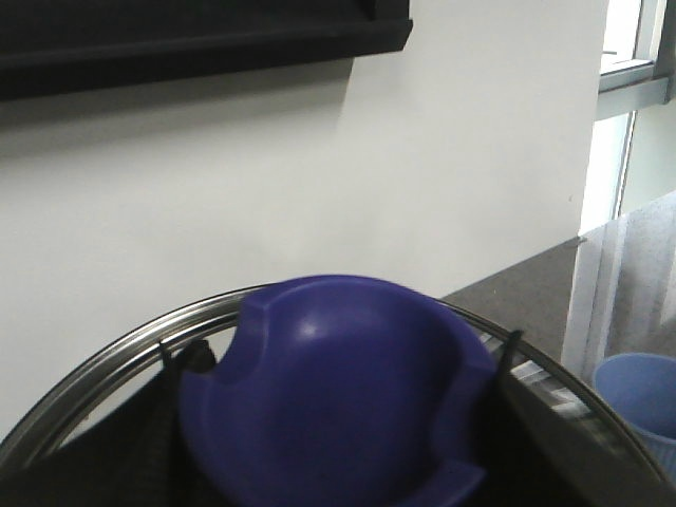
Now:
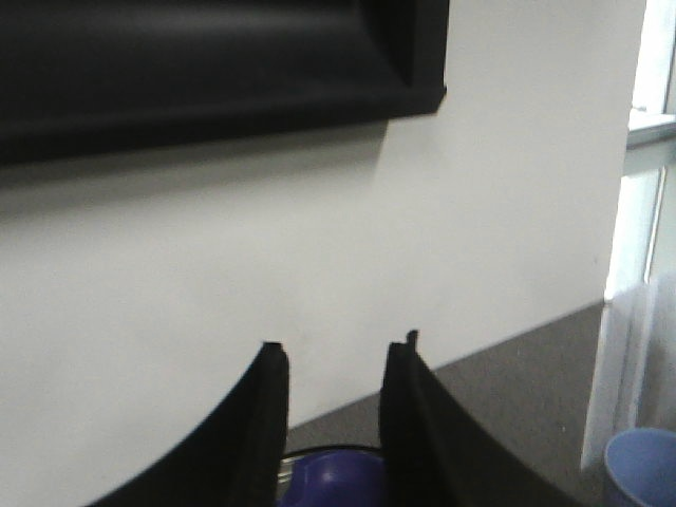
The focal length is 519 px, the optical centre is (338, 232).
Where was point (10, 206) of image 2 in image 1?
out of view
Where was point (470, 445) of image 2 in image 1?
on the gripper
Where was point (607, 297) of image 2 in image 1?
[582, 234]
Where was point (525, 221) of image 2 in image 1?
[497, 161]
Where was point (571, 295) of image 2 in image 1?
[546, 234]
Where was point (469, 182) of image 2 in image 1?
[439, 122]
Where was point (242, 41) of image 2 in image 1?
out of view
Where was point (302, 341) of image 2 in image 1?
hidden
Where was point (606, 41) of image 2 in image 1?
out of view
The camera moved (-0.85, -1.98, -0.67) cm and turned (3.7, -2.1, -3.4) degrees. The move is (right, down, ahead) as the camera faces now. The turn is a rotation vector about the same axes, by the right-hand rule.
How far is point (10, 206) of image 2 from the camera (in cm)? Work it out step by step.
Match in image 1: out of view, so can't triangulate
Depth: about 36.1 cm
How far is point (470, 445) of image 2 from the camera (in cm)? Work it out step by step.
Match in image 1: it moves with the camera, so can't triangulate
Depth: about 7.4 cm
